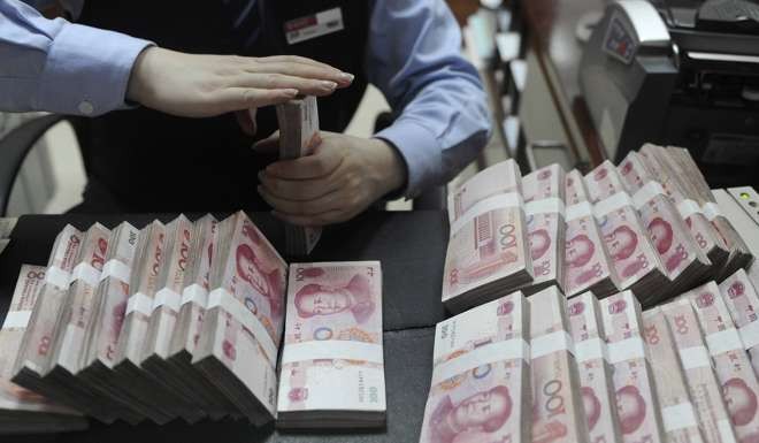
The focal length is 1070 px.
the depth at the name badge?
a. 48.3 cm
b. 90.6 cm
b.
